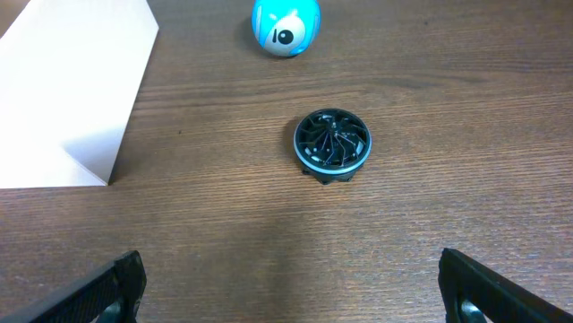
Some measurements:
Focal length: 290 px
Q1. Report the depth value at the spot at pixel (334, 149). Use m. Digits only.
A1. 0.19

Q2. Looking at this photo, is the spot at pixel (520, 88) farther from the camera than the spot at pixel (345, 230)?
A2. yes

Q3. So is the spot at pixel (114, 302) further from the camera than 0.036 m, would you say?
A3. yes

